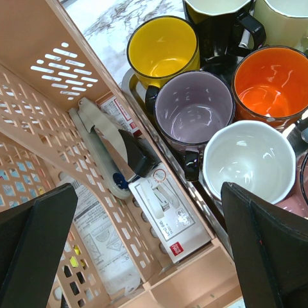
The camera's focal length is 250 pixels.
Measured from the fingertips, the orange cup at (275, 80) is 10.1 in away.
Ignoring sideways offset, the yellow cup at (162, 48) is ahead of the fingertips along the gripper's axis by 10.4 in.
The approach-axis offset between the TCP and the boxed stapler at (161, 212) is 2.5 in.
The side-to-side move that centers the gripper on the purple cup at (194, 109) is 2.3 in to the right.
